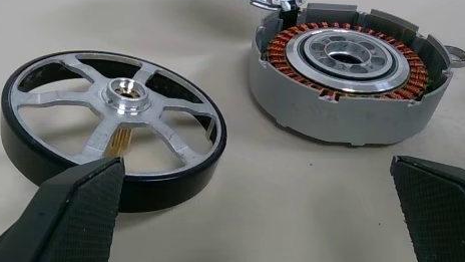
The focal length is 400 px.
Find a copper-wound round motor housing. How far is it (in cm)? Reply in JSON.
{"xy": [348, 75], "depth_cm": 17.9}
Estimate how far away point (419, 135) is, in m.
0.19
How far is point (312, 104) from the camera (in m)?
0.17
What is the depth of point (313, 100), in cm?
16.5
